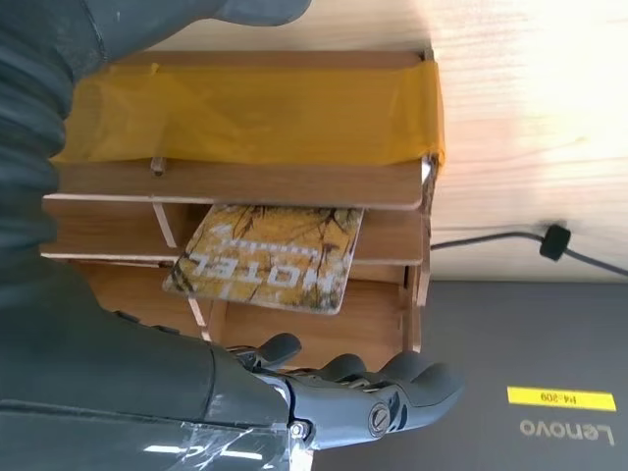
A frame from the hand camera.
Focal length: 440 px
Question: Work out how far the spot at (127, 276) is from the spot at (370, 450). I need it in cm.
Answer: Best guess: 21.5cm.

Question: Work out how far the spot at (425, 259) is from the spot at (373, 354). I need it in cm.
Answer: Best guess: 8.7cm.

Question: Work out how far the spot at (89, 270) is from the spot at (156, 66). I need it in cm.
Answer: Best guess: 14.6cm.

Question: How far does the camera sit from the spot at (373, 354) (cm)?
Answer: About 23.8cm from the camera.

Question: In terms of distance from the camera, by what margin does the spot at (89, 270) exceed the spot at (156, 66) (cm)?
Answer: Approximately 8.8cm.

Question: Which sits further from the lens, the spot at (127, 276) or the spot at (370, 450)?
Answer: I'd go with the spot at (370, 450).

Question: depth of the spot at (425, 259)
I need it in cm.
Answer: That's 17.2cm.

